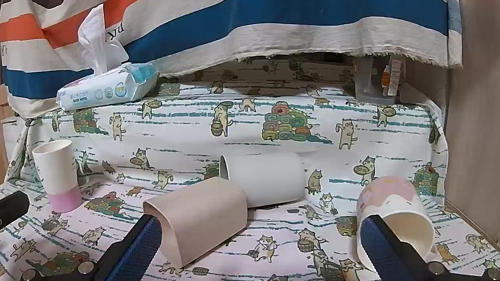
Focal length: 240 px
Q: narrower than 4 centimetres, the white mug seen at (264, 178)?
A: no
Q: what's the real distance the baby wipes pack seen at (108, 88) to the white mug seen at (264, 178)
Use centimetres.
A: roughly 31.5 centimetres
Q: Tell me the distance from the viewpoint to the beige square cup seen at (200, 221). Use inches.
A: roughly 8.8 inches
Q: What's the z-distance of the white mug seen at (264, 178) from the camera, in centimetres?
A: roughly 31.3 centimetres
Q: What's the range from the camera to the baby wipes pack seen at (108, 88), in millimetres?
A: roughly 356 millimetres
